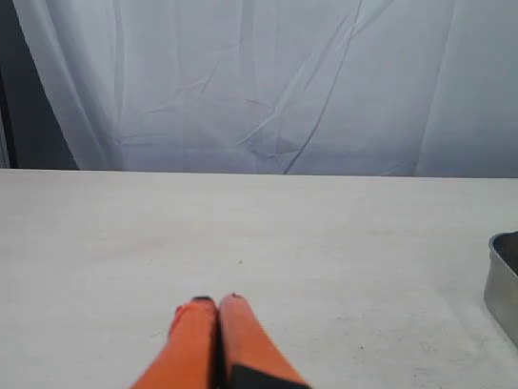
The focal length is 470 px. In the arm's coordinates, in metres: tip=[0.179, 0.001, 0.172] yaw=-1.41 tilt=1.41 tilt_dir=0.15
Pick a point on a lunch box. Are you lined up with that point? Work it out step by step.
Lunch box: pixel (504, 287)
Spot straight below the gripper: below the image
Gap right in the image ≈ 0.263 m
Gap up in the image ≈ 0.232 m
Image right, in the arm's axes = (cos(yaw), sin(yaw)) = (cos(-1.41), sin(-1.41)) = (0.160, -0.987)
Image up, in the arm's axes = (-sin(yaw), cos(yaw)) = (0.987, 0.160)
Move = gap right × image right + gap up × image up = 0.263 × (0.160, -0.987) + 0.232 × (0.987, 0.160) = (0.271, -0.222) m
Target = tip + move = (0.179, 0.001) + (0.271, -0.222) = (0.450, -0.221) m
Distance to move = √(0.271² + (-0.222)²) = 0.350 m
Lined up (within 0.02 m)? 0.350 ≥ 0.02, so no
